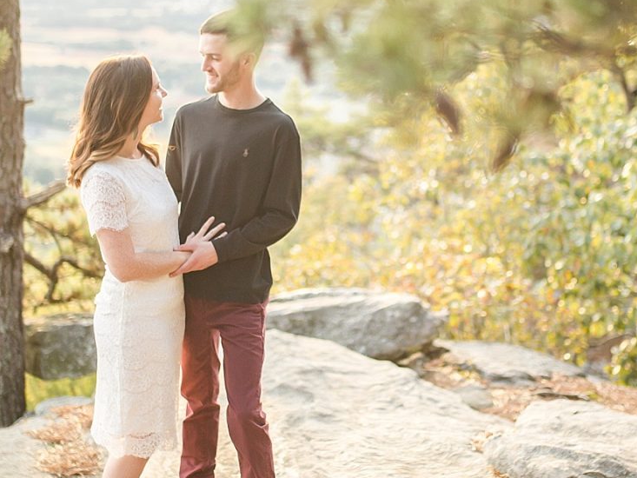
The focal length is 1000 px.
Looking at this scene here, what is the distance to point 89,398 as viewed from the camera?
661 centimetres

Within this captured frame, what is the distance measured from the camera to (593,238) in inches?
294

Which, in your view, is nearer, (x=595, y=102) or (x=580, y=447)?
(x=580, y=447)

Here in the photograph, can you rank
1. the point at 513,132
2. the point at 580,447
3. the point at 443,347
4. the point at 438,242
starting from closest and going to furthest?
1. the point at 513,132
2. the point at 580,447
3. the point at 443,347
4. the point at 438,242

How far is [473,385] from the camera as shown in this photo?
647 cm

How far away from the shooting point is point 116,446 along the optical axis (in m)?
3.45

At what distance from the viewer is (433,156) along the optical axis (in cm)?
934

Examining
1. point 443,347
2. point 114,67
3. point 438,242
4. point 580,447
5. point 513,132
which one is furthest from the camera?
point 438,242

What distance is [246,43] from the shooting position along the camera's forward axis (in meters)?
1.81

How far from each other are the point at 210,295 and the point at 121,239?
42 cm

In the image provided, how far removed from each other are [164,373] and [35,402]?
3915mm

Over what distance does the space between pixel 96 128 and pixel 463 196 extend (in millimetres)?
6606

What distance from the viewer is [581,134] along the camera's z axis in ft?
25.3

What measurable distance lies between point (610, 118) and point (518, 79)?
6.10 metres

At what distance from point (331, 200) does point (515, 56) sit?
16160 mm

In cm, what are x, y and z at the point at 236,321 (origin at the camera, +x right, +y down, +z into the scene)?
(-28, 28, 346)

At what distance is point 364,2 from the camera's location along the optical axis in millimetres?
1797

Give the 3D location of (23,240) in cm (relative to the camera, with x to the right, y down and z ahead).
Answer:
(-197, 1, 677)

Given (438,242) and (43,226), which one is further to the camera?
(438,242)

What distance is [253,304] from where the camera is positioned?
3.49 m

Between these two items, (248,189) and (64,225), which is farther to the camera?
(64,225)

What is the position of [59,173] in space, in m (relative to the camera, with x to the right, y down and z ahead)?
(-1.96, -0.50, 7.64)

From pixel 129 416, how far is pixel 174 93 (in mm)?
1160
